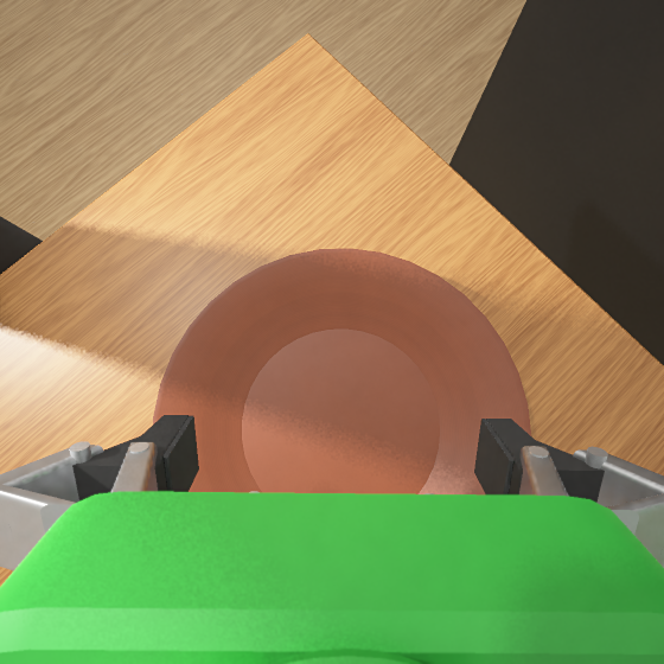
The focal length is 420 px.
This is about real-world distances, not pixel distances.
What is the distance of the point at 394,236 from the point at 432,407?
0.102m

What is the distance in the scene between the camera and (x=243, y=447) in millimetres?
226

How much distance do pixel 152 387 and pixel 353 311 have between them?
0.120m

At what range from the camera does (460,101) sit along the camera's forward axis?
127.0cm

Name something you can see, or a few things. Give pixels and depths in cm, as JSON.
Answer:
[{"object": "plate", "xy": [340, 380], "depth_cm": 23.2}]

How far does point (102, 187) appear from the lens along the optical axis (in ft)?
4.013

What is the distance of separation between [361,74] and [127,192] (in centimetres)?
126.6

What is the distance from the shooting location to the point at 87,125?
4.134ft

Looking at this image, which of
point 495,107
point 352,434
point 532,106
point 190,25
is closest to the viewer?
point 352,434

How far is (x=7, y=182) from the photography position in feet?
4.028

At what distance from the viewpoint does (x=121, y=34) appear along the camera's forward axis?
1.316 metres

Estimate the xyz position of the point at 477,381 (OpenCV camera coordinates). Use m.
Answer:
(0.076, 0.026, 0.222)

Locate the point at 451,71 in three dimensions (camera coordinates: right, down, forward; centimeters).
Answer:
(36.4, -79.5, 128.9)

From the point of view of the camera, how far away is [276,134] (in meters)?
0.264

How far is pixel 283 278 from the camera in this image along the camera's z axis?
22.7cm

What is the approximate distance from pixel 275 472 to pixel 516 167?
0.705 m

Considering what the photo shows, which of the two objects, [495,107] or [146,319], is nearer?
[146,319]

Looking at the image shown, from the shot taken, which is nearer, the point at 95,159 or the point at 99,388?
the point at 99,388
